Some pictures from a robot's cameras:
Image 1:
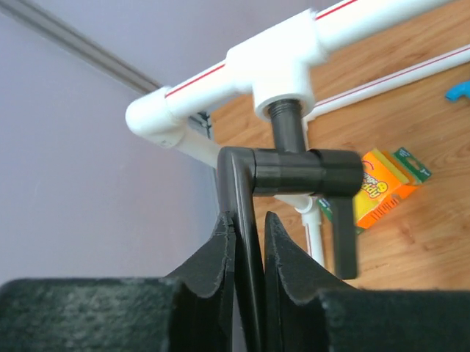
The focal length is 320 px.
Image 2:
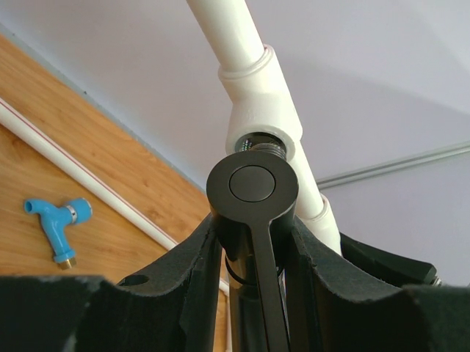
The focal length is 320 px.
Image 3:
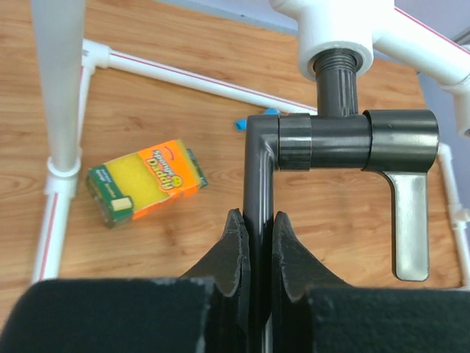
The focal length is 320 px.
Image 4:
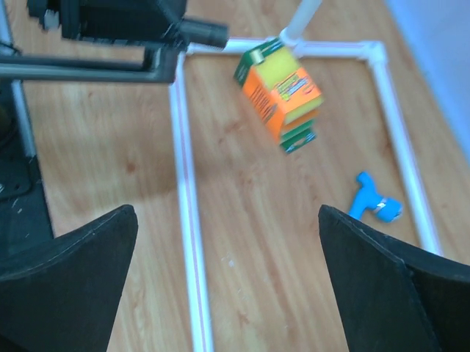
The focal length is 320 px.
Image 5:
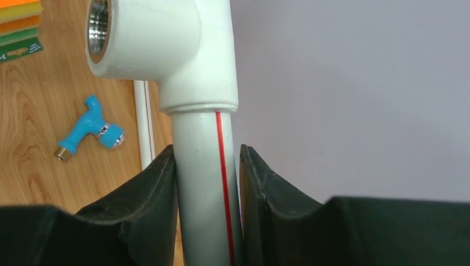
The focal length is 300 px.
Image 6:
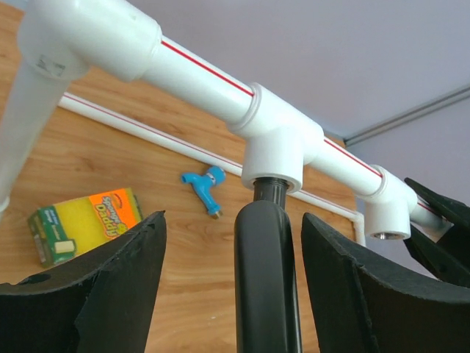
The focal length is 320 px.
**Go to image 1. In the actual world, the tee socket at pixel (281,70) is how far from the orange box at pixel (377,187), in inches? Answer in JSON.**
{"answer_in": 12.8}

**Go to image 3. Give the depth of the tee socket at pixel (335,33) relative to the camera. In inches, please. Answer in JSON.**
{"answer_in": 5.7}

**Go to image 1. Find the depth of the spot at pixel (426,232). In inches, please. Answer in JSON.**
{"answer_in": 17.8}

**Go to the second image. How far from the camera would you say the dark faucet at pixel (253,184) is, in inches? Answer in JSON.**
{"answer_in": 4.1}

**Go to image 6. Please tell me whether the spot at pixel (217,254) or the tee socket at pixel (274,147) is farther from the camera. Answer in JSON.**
{"answer": "spot at pixel (217,254)"}

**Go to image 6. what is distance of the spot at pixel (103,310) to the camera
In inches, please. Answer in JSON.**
{"answer_in": 3.0}

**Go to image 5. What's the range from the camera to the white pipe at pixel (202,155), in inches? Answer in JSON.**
{"answer_in": 4.5}

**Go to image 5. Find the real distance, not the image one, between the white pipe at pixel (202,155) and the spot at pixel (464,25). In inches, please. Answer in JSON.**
{"answer_in": 16.1}

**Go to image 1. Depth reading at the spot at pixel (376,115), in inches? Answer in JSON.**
{"answer_in": 21.6}

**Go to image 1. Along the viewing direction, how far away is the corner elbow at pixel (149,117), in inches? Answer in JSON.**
{"answer_in": 10.2}

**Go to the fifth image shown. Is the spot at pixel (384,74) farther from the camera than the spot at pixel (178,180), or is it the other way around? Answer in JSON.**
{"answer": "spot at pixel (384,74)"}

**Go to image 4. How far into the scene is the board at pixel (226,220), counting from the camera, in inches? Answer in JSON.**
{"answer_in": 18.3}

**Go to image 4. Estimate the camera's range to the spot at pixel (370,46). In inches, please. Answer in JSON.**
{"answer_in": 22.9}

